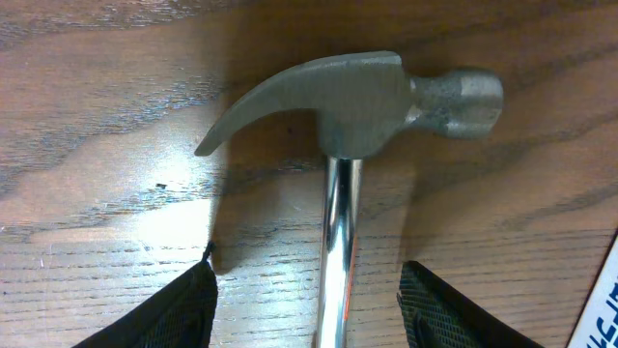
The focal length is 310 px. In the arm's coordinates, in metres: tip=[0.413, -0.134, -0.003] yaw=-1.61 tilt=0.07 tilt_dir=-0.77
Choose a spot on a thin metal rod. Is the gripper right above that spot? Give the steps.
Thin metal rod: at (342, 191)
Going straight down, the gripper lands at: (304, 270)
Gap right in the picture ≈ 0.010 m
Gap up in the picture ≈ 0.031 m
Picture right, in the arm's axes = (cos(yaw), sin(yaw)) = (cos(-1.61), sin(-1.61)) = (-0.039, -0.999)
Picture up, in the arm's axes = (-sin(yaw), cos(yaw)) = (0.999, -0.039)
Move = gap right · picture right + gap up · picture up = 0.010 · (-0.039, -0.999) + 0.031 · (0.999, -0.039) = (0.031, -0.011) m
Goal = tip + move = (0.413, -0.134) + (0.031, -0.011) = (0.444, -0.145) m
Length of the move = √(0.031² + (-0.011)²) = 0.033 m
Lined up (within 0.02 m)? 0.033 ≥ 0.02, so no
